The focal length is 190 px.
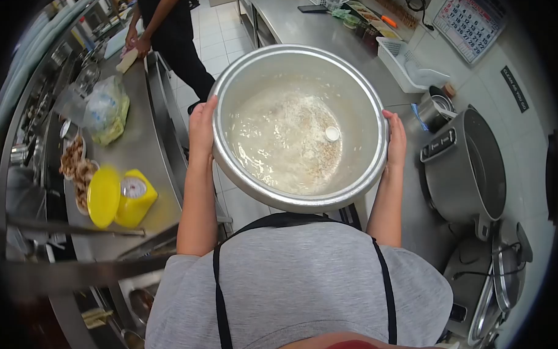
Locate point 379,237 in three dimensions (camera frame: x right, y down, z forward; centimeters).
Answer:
(20.4, 12.7, 32.6)

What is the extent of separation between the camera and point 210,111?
0.935ft

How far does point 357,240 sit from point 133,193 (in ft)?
1.92

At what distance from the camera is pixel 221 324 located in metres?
0.13

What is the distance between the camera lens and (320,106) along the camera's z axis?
1.712 ft

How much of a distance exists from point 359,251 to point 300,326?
11.6 centimetres

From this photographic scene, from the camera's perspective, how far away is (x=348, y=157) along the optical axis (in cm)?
47.9

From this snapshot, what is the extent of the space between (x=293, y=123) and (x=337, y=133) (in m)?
0.13

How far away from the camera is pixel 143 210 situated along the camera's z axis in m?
0.47

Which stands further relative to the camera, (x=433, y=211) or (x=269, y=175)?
(x=433, y=211)

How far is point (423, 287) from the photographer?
133 millimetres

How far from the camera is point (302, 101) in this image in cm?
51.1

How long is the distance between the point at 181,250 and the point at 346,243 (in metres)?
0.28

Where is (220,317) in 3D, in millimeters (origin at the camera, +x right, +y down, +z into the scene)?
(-56, 138, 137)

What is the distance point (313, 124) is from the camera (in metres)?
0.50

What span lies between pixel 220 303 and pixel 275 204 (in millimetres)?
176

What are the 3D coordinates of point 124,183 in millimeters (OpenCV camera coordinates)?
(-500, 26, 457)

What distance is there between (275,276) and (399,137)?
1.084ft

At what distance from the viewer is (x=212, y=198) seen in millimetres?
319
